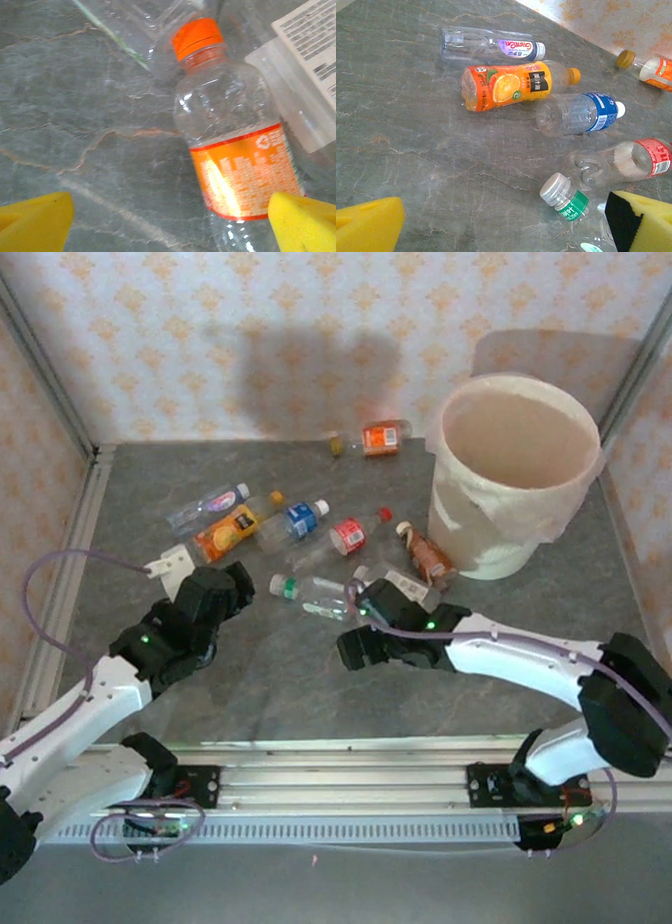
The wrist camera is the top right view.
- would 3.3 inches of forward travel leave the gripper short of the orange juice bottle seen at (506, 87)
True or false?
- true
